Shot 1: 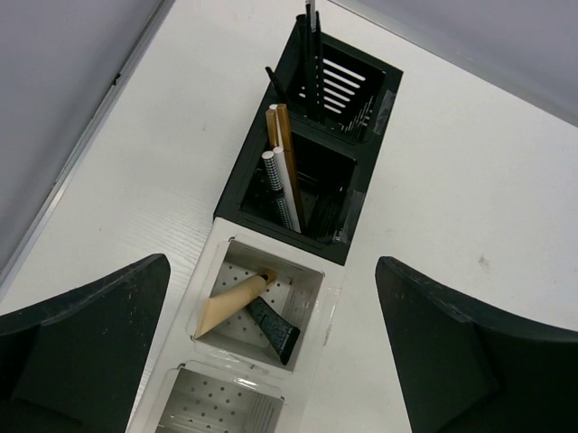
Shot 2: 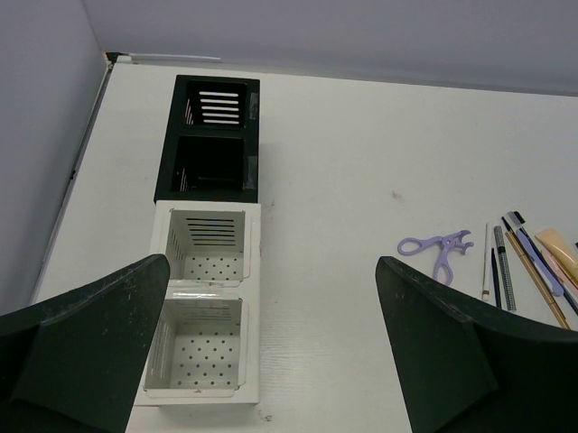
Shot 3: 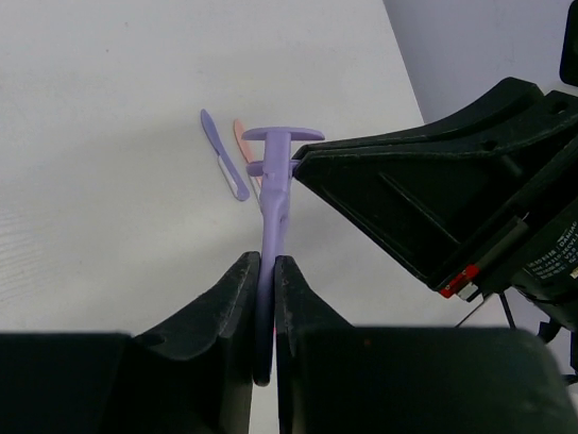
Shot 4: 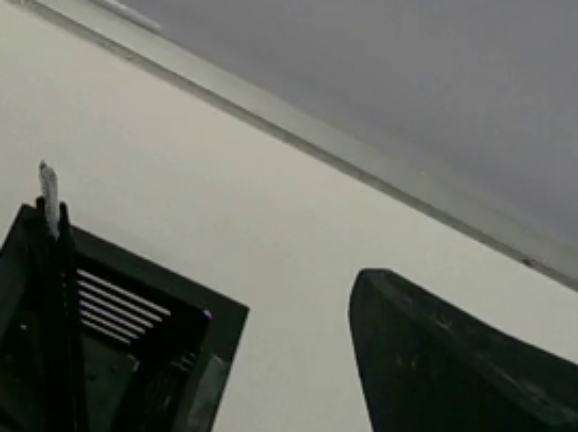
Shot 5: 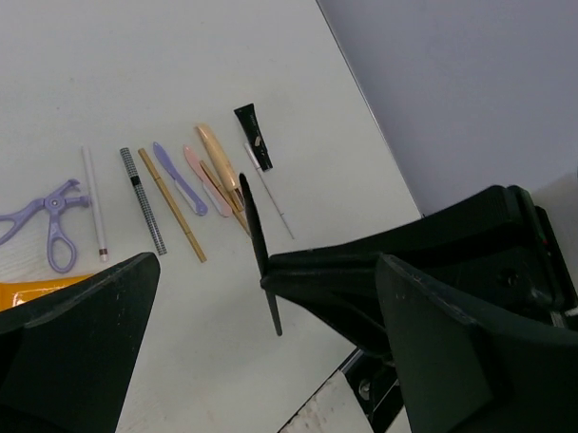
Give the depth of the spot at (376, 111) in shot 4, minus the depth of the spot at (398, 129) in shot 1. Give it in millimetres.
121
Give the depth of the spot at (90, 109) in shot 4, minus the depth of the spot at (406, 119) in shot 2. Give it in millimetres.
-118
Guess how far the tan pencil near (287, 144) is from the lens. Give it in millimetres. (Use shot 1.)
282
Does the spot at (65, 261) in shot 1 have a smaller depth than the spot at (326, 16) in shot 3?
Yes.
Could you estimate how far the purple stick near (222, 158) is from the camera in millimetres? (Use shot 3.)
436
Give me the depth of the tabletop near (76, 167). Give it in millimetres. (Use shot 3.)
345
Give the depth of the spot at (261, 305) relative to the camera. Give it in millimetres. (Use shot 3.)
123
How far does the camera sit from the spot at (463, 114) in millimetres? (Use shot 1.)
480
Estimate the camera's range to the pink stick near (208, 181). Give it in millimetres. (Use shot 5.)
470
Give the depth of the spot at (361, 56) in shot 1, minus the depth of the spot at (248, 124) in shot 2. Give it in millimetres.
-106
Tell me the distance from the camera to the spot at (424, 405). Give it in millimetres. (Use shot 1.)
100
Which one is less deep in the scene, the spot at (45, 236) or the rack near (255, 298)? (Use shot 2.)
rack near (255, 298)
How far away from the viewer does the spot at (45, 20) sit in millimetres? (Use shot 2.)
481
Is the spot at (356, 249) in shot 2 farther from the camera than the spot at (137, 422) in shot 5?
Yes.
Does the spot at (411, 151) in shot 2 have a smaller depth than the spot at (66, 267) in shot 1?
No.
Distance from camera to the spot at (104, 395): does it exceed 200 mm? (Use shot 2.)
No.
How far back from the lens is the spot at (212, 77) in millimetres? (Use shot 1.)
418
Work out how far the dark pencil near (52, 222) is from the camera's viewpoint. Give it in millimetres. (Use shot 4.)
313
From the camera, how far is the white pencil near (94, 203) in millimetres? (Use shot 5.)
384
